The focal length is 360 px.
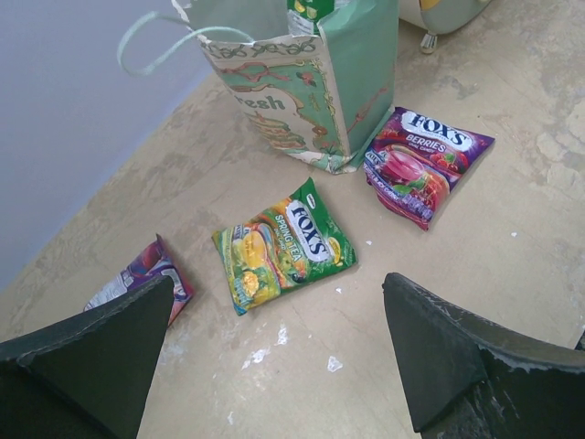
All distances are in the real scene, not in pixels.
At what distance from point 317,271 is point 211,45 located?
0.27 metres

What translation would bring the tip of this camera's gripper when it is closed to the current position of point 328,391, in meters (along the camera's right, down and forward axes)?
(0.042, 0.160, 0.238)

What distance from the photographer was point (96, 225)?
60.3cm

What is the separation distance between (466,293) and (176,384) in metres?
0.36

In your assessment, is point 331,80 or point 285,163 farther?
point 285,163

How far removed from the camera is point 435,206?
426mm

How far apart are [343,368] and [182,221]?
323 mm

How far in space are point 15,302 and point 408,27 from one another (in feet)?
2.63

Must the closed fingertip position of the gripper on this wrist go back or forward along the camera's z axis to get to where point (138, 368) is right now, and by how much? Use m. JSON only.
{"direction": "back", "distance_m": 0.034}

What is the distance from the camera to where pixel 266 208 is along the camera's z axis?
0.52 metres

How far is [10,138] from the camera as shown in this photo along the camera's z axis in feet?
1.74

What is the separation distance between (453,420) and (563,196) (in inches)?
16.81

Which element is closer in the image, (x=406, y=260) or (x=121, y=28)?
(x=406, y=260)

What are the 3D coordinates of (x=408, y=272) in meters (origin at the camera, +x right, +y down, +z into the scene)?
(0.131, 0.058, 0.419)

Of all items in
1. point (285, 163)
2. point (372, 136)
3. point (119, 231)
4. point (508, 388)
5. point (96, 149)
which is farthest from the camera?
point (96, 149)

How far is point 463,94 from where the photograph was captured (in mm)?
508

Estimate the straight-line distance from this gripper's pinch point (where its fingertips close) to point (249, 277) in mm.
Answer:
298

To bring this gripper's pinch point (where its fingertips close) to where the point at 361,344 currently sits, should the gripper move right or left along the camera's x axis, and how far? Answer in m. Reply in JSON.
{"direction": "right", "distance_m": 0.080}

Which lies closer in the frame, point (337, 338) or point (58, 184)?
point (337, 338)

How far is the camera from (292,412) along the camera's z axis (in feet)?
1.27

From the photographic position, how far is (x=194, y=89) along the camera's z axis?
27.72 inches

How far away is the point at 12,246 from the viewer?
59.9 centimetres

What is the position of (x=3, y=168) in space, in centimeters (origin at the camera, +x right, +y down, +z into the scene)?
(-45.1, -8.3, 53.9)

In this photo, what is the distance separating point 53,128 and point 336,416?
59.3 centimetres

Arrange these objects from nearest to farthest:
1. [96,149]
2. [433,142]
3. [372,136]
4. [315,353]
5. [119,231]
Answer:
[315,353] → [433,142] → [372,136] → [119,231] → [96,149]

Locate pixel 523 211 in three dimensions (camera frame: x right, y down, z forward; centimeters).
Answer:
(26.5, -1.3, 41.3)

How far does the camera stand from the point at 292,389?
398mm
